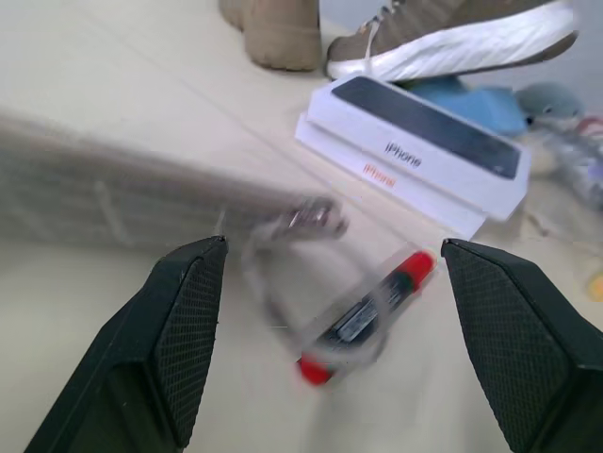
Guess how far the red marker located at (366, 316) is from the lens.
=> 19.8 centimeters
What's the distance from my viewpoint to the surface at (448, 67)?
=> 35.8 centimeters
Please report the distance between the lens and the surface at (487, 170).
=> 27.2 centimeters
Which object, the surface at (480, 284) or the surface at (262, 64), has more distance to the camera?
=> the surface at (262, 64)
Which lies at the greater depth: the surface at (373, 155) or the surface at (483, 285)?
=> the surface at (373, 155)
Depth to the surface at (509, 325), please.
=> 7.0 centimeters
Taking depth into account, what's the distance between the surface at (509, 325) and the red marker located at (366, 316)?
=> 13.1 centimeters
